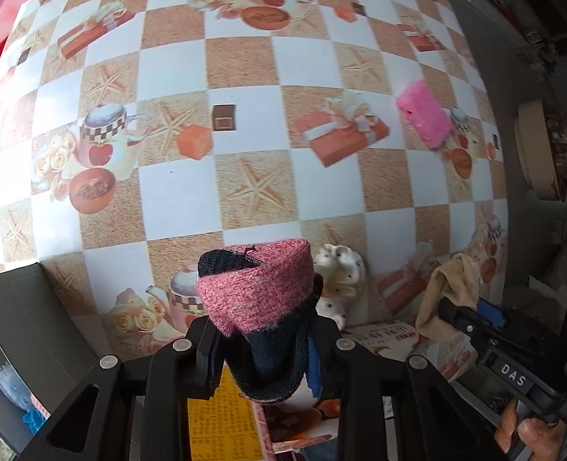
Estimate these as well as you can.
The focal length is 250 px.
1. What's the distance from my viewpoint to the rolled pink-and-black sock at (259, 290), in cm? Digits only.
7.7
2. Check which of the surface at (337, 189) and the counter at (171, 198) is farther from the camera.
surface at (337, 189)
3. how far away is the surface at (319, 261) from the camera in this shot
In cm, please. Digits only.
20.1
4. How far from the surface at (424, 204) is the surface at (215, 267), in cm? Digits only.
24.5
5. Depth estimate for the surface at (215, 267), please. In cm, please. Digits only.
8.8
